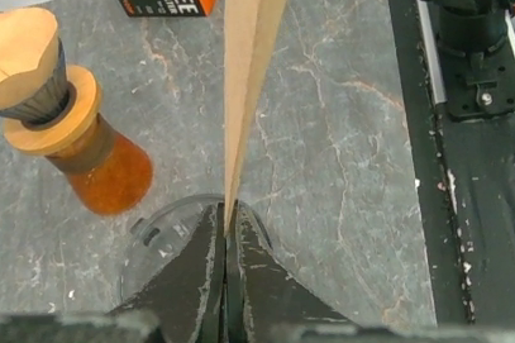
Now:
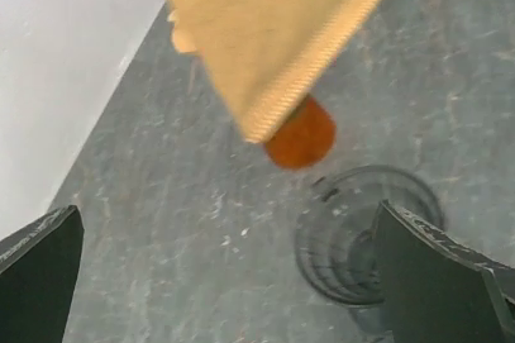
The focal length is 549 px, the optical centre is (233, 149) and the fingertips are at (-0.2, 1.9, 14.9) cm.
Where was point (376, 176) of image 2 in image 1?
[195, 207]
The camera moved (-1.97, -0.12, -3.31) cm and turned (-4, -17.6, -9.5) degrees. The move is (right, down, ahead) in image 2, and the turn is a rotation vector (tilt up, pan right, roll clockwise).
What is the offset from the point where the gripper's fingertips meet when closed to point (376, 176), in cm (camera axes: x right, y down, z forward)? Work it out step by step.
Same point in image 1: (195, 207)
Lens distortion: small
Corrected for the turn = (195, 207) rotated by (4, 17.6, 9.5) degrees = (359, 176)
Parallax in x = 359 - 376 = -17 px
Pixels from centre = 359 - 233 = 126 px
Depth = (focal length * move right - pixels from centre * move ahead) / parallax = (549 * (-1.97) - 126 * (-3.31)) / (-17) = (-1081.53 - (-417.06)) / (-17) = -664.47 / (-17) = 39.1 cm
Right of the camera = (x - centre x) * depth / focal length = (376 - 233) * 39.1 / 549 = 10.2 cm
Down from the camera = (y - centre y) * depth / focal length = (176 - 149) * 39.1 / 549 = 1.9 cm
From the fingertips = (right, down, depth) - fingertips = (10.2, 1.9, 39.1) - (-0.2, 1.9, 14.9) = (10.4, 0.0, 24.2) cm
If I closed now, would that point be between the fingertips? no
